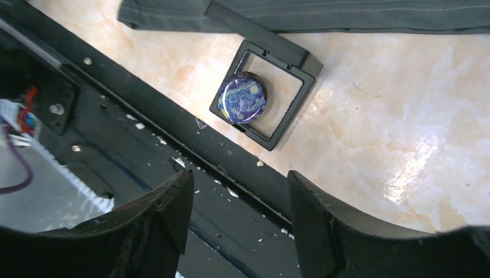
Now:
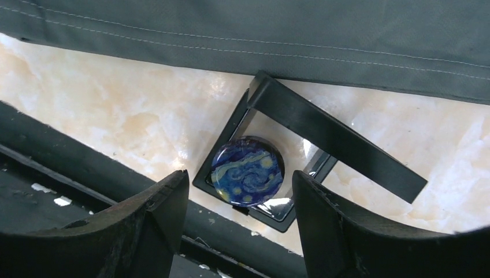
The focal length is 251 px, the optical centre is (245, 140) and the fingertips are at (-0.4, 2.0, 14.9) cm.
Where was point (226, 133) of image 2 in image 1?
[230, 71]
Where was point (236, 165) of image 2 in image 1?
[234, 91]
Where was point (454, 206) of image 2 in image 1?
[436, 138]
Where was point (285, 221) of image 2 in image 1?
[271, 141]
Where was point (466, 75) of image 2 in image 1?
[422, 9]
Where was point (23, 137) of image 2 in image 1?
[129, 91]
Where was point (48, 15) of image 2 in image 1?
[143, 10]
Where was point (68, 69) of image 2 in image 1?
[151, 42]
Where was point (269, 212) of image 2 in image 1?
[259, 133]
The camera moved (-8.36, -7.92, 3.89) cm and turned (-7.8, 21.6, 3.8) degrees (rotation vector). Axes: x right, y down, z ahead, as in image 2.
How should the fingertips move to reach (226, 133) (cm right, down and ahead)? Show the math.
Same point in image 1: (230, 71)
Lens distortion: small
Corrected for the turn = (230, 71) rotated by (7.8, -21.6, -3.8) degrees = (117, 27)
Parallax in x = 117 - 226 = -109 px
Pixels from centre = 117 - 245 = -128 px
Depth = (focal length × move right - pixels from centre × move ahead) / parallax = (251 × (-8.36) - (-128) × 3.89) / (-109) = (-2098.36 - (-497.92)) / (-109) = -1600.44 / (-109) = 14.7 cm
Right of the camera = (x - centre x) × depth / focal length = (226 - 245) × 14.7 / 251 = -1.1 cm
Down from the camera = (y - centre y) × depth / focal length = (133 - 140) × 14.7 / 251 = -0.4 cm
Offset = (right, down, depth) - fingertips = (-1.1, -0.4, 14.7) - (-0.4, 2.0, 14.9) = (-0.7, -2.4, -0.2) cm
Between the fingers? no
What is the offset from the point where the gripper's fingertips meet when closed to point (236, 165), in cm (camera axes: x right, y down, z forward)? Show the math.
Same point in image 1: (234, 91)
Lens distortion: small
Corrected for the turn = (234, 91) rotated by (7.8, -21.6, -3.8) degrees = (125, 51)
Parallax in y = 51 - 165 = -114 px
Pixels from centre = 51 - 140 = -89 px
Depth = (focal length × move down - pixels from centre × move ahead) / parallax = (251 × (-7.92) - (-89) × 3.89) / (-114) = (-1987.92 - (-346.21)) / (-114) = -1641.71 / (-114) = 14.4 cm
Right of the camera = (x - centre x) × depth / focal length = (236 - 245) × 14.4 / 251 = -0.5 cm
Down from the camera = (y - centre y) × depth / focal length = (165 - 140) × 14.4 / 251 = 1.4 cm
Offset = (right, down, depth) - fingertips = (-0.5, 1.4, 14.4) - (-0.4, 2.0, 14.9) = (-0.1, -0.6, -0.5) cm
Between the fingers? yes
